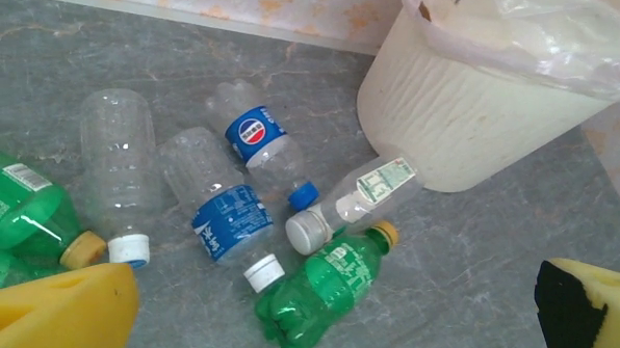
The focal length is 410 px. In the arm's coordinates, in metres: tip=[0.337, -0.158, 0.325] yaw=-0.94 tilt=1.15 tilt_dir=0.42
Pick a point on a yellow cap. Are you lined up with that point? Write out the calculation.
Yellow cap: at (388, 234)
Spot straight below the gripper: below the picture
Error right in the picture ≈ 0.174 m
Error up in the picture ≈ 0.143 m
Picture right, in the arm's axes = (cos(yaw), sin(yaw)) = (cos(-0.94), sin(-0.94)) = (0.590, -0.808)
Picture up, in the arm's axes = (-sin(yaw), cos(yaw)) = (0.808, 0.590)
Move = error right × picture right + error up × picture up = 0.174 × (0.590, -0.808) + 0.143 × (0.808, 0.590) = (0.218, -0.056) m
Target = tip + move = (0.337, -0.158) + (0.218, -0.056) = (0.555, -0.214) m
Distance to move = √(0.218² + (-0.056)²) = 0.225 m
Lined up (within 0.02 m)? 0.225 ≥ 0.02, so no
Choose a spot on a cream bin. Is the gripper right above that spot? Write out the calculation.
Cream bin: at (489, 99)
Spot straight below the gripper: below the picture
Error right in the picture ≈ 0.214 m
Error up in the picture ≈ 0.229 m
Picture right, in the arm's axes = (cos(yaw), sin(yaw)) = (cos(-0.94), sin(-0.94)) = (0.590, -0.808)
Picture up, in the arm's axes = (-sin(yaw), cos(yaw)) = (0.808, 0.590)
Move = error right × picture right + error up × picture up = 0.214 × (0.590, -0.808) + 0.229 × (0.808, 0.590) = (0.311, -0.038) m
Target = tip + move = (0.337, -0.158) + (0.311, -0.038) = (0.648, -0.196) m
Distance to move = √(0.311² + (-0.038)²) = 0.313 m
Lined up (within 0.02 m)? 0.313 ≥ 0.02, so no
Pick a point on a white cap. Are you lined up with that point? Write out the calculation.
White cap: at (308, 232)
Spot straight below the gripper: below the picture
Error right in the picture ≈ 0.088 m
Error up in the picture ≈ 0.132 m
Picture right, in the arm's axes = (cos(yaw), sin(yaw)) = (cos(-0.94), sin(-0.94)) = (0.590, -0.808)
Picture up, in the arm's axes = (-sin(yaw), cos(yaw)) = (0.808, 0.590)
Move = error right × picture right + error up × picture up = 0.088 × (0.590, -0.808) + 0.132 × (0.808, 0.590) = (0.159, 0.007) m
Target = tip + move = (0.337, -0.158) + (0.159, 0.007) = (0.496, -0.151) m
Distance to move = √(0.159² + 0.007²) = 0.159 m
Lined up (within 0.02 m)? 0.159 ≥ 0.02, so no
